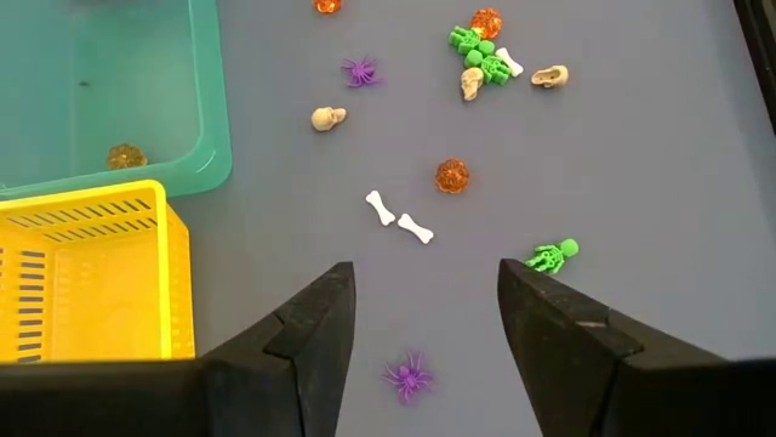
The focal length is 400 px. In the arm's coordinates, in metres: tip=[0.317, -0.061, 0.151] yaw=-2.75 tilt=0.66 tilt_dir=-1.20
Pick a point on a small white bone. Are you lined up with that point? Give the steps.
Small white bone: pixel (372, 198)
Where the gripper would land, going straight down: (399, 316)
Offset right in the image ≈ -0.017 m
Offset up in the image ≈ 0.079 m
Image right, in the arm's axes = (cos(yaw), sin(yaw)) = (cos(-2.75), sin(-2.75)) = (-0.924, -0.382)
Image up, in the arm's axes = (-sin(yaw), cos(yaw)) = (0.382, -0.924)
Move = offset right × image right + offset up × image up = -0.017 × (-0.924, -0.382) + 0.079 × (0.382, -0.924) = (0.046, -0.067) m
Goal = tip + move = (0.317, -0.061) + (0.046, -0.067) = (0.363, -0.128) m
Distance to move = √(0.046² + (-0.067)²) = 0.081 m
Lined up (within 0.02 m)? 0.081 ≥ 0.02, so no
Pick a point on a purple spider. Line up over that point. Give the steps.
Purple spider: pixel (408, 378)
Where the gripper would land, going straight down: (399, 316)
Offset right in the image ≈ 0.005 m
Offset up in the image ≈ -0.038 m
Image right, in the arm's axes = (cos(yaw), sin(yaw)) = (cos(-2.75), sin(-2.75)) = (-0.924, -0.382)
Image up, in the arm's axes = (-sin(yaw), cos(yaw)) = (0.382, -0.924)
Move = offset right × image right + offset up × image up = 0.005 × (-0.924, -0.382) + (-0.038) × (0.382, -0.924) = (-0.019, 0.033) m
Goal = tip + move = (0.317, -0.061) + (-0.019, 0.033) = (0.298, -0.028) m
Distance to move = √((-0.019)² + 0.033²) = 0.038 m
Already lined up (within 0.02 m)? 0.038 ≥ 0.02, so no
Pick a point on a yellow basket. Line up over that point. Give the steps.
Yellow basket: pixel (95, 273)
Where the gripper would land, going straight down: (399, 316)
Offset right in the image ≈ -0.202 m
Offset up in the image ≈ 0.027 m
Image right, in the arm's axes = (cos(yaw), sin(yaw)) = (cos(-2.75), sin(-2.75)) = (-0.924, -0.382)
Image up, in the arm's axes = (-sin(yaw), cos(yaw)) = (0.382, -0.924)
Move = offset right × image right + offset up × image up = -0.202 × (-0.924, -0.382) + 0.027 × (0.382, -0.924) = (0.197, 0.052) m
Goal = tip + move = (0.317, -0.061) + (0.197, 0.052) = (0.514, -0.009) m
Distance to move = √(0.197² + 0.052²) = 0.204 m
Already lined up (within 0.02 m)? 0.204 ≥ 0.02, so no
